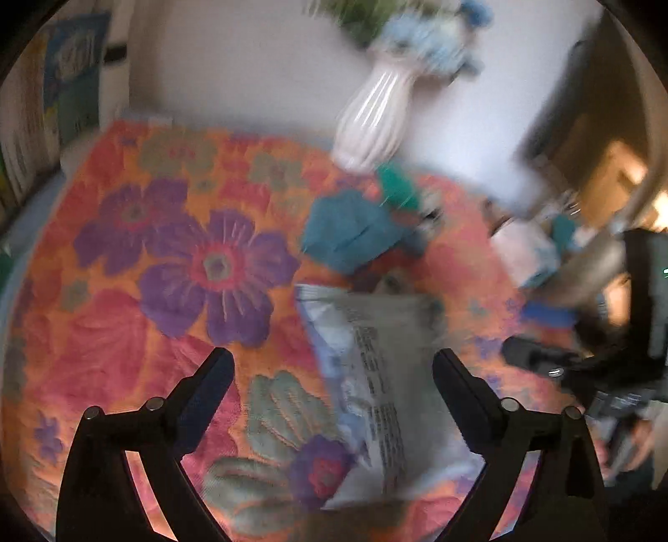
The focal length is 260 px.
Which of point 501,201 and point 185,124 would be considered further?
point 501,201

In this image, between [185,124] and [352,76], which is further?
[352,76]

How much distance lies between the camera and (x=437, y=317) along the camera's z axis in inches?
7.05

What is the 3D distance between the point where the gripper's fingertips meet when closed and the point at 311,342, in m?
0.024

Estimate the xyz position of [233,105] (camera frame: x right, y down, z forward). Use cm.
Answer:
(-14.5, -25.8, 29.8)

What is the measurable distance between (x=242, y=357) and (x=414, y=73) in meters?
0.317

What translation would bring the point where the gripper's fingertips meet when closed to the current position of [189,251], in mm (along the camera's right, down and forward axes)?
(-97, -54, 28)

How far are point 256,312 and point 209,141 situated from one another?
22.2 cm

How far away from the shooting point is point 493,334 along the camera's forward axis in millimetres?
212

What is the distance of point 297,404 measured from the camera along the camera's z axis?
12.5cm

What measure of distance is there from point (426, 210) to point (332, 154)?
154 mm

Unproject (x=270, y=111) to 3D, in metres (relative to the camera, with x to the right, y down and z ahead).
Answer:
(-0.091, -0.254, 0.323)

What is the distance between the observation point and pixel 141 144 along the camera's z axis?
19.3cm

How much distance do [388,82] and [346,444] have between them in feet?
1.097

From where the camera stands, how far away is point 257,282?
16.3 cm

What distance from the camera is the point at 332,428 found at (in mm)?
123

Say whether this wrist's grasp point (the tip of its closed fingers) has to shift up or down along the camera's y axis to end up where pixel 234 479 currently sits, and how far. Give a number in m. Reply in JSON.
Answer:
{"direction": "down", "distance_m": 0.061}

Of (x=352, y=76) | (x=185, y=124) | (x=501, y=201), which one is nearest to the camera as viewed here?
(x=185, y=124)

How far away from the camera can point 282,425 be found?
0.379ft

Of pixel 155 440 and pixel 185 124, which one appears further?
pixel 185 124

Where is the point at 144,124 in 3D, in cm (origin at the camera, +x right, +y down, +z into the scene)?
(-22.4, -18.5, 20.5)

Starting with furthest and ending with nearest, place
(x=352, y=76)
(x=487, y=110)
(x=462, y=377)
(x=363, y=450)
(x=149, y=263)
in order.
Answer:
(x=487, y=110) → (x=352, y=76) → (x=149, y=263) → (x=363, y=450) → (x=462, y=377)

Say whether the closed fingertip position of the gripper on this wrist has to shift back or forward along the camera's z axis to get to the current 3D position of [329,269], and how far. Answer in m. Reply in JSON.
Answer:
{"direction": "forward", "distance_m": 0.060}

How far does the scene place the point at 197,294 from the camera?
0.468ft

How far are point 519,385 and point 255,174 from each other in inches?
13.19

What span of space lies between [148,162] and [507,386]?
1.340 feet

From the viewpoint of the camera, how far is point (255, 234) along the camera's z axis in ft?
0.613
